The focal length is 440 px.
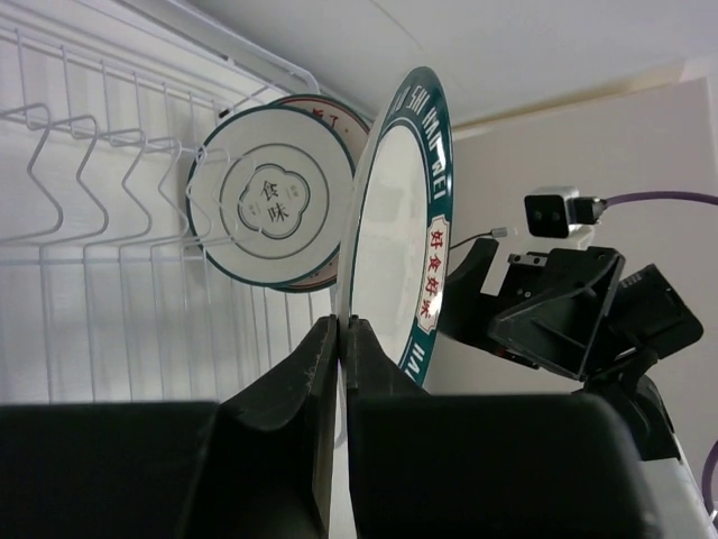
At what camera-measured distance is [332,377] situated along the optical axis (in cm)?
9.1

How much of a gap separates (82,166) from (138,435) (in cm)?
40.8

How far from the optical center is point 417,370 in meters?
0.217

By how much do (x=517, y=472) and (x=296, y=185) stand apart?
428 millimetres

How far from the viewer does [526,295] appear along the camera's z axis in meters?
0.364

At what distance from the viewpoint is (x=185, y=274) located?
451 mm

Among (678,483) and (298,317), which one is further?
(298,317)

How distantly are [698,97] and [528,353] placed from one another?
2.558 feet

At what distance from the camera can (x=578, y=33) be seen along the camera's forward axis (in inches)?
26.25

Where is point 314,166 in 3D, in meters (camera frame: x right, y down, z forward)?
(-0.048, -0.102, 0.434)

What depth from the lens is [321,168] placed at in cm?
43.2

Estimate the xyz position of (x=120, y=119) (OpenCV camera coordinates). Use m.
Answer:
(-0.225, -0.139, 0.404)

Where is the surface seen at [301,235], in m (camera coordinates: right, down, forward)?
(-0.061, -0.035, 0.436)

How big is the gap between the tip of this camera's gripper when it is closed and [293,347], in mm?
451

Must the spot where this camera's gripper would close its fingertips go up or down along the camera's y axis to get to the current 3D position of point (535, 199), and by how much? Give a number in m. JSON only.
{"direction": "up", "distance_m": 0.080}

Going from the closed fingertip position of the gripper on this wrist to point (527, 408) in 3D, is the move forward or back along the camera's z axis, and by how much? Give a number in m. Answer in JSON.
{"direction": "back", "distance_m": 0.115}

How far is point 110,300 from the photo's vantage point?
383 millimetres

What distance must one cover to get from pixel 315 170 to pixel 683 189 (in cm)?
73.0

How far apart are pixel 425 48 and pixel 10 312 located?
63.0 cm

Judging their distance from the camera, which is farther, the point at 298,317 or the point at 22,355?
the point at 298,317

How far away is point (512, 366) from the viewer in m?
0.948

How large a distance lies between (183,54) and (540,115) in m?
0.737

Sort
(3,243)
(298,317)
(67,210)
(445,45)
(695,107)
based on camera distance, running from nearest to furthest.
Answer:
(3,243), (67,210), (298,317), (445,45), (695,107)

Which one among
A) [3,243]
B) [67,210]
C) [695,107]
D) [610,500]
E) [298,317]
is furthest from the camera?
[695,107]

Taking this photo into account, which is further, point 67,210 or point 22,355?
point 67,210

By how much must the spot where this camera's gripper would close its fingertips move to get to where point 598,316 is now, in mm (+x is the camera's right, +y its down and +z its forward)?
(172, 14, 157)

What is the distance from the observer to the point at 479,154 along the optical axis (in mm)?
996
